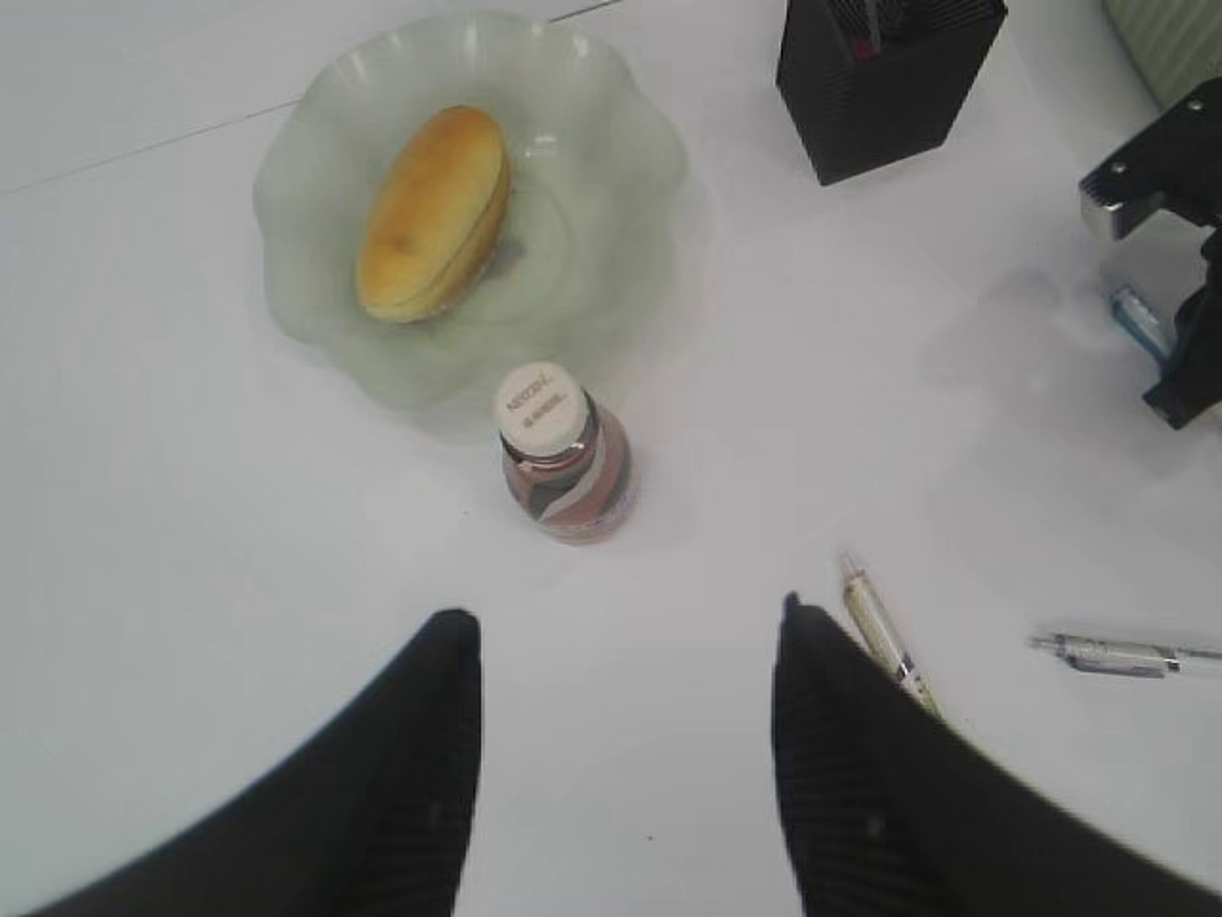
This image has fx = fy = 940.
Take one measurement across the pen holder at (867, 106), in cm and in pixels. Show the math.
True size ≈ 9.9 cm
Edge pixels: (781, 92), (967, 92)
Apparent size = 967 - 781 = 186 px
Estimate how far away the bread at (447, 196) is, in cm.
48.0
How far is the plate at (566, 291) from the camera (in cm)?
47.7
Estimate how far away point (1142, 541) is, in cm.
46.0
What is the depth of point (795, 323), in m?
0.499
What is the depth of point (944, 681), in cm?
45.0
